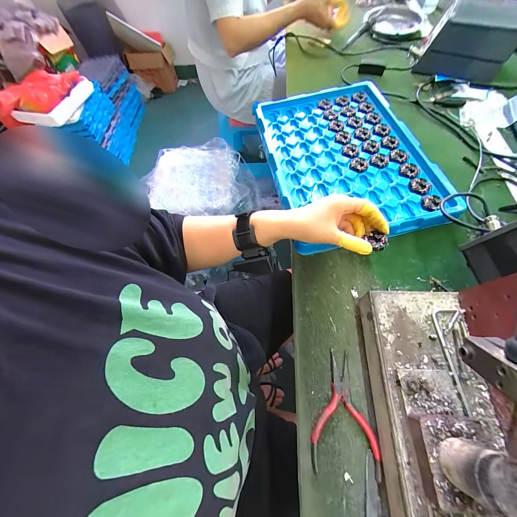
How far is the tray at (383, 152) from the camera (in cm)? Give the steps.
Edges: (275, 189), (455, 189)
True size across the line of sight ~ 34.5 cm
Size in the image = 455 - 275 = 180 px
Focal length ~ 220 px
Distance = focal length * true size / size in the image = 220 * 34.5 / 180 = 42.2 cm
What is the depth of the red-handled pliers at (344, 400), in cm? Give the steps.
Edges: (330, 349), (379, 483)
True size across the line of sight ~ 16.6 cm
Size in the image = sqrt((379 - 330)**2 + (483 - 349)**2) = 143 px
Distance = focal length * true size / size in the image = 220 * 16.6 / 143 = 25.5 cm
